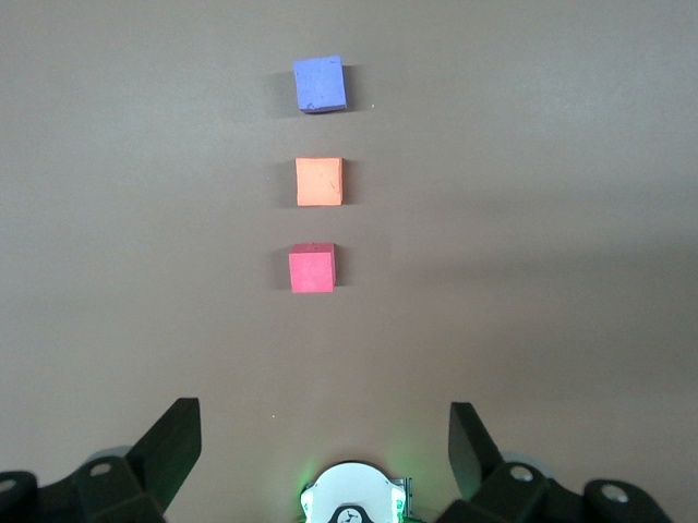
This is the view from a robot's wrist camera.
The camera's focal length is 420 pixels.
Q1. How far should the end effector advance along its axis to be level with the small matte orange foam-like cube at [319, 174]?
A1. 41.5 cm.

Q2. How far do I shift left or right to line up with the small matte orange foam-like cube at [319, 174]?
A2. Left by 3.5 cm.

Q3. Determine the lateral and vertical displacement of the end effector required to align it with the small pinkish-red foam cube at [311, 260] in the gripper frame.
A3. Left by 4.8 cm, up by 3.1 cm.

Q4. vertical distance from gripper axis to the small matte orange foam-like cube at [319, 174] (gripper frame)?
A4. Up by 14.8 cm.

